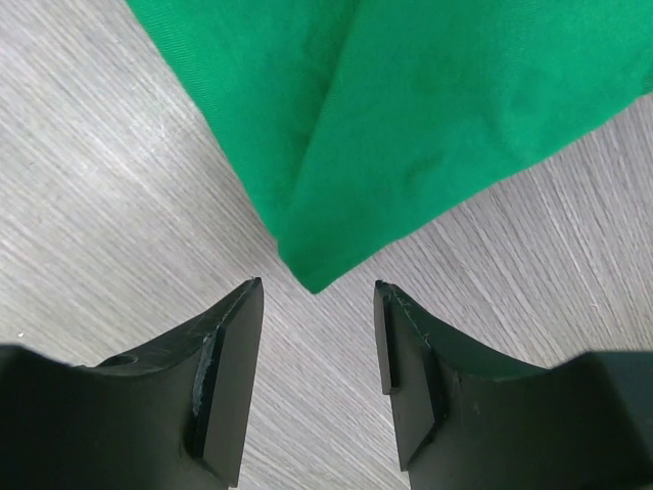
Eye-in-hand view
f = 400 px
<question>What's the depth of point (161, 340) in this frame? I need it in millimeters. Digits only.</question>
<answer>89</answer>
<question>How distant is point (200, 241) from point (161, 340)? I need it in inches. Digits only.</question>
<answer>3.2</answer>
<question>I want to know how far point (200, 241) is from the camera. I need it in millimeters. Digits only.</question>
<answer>167</answer>
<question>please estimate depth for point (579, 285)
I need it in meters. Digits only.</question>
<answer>0.204</answer>
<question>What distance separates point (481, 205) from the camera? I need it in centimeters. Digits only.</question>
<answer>17.6</answer>
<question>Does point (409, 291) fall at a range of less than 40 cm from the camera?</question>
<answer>yes</answer>
